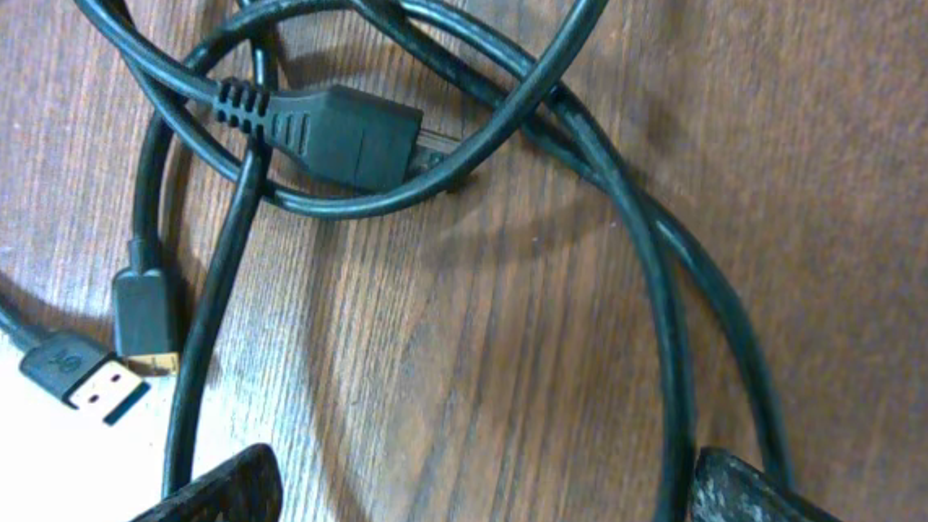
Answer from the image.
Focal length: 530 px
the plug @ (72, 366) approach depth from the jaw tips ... 3.6 centimetres
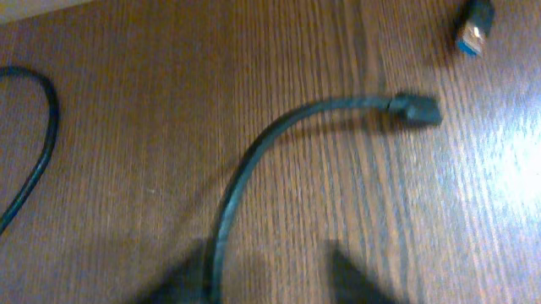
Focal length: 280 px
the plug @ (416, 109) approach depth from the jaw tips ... 6.3 centimetres
